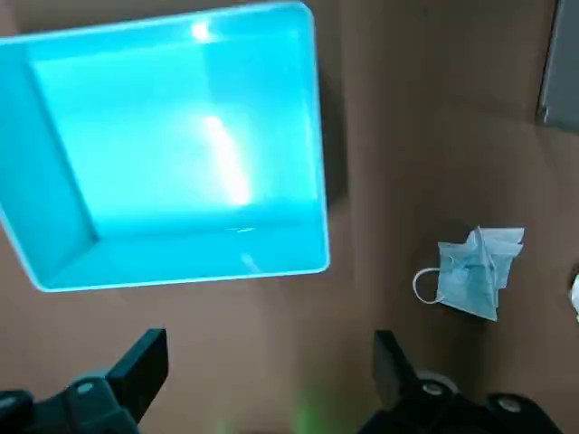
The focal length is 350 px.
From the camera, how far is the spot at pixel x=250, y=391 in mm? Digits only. 577
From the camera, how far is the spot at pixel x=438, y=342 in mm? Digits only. 525
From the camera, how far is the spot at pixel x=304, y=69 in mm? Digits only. 370
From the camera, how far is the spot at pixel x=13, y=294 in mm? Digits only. 505
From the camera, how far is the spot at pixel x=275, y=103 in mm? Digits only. 387
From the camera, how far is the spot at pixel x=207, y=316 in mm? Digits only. 514
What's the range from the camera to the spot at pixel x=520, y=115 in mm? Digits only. 387
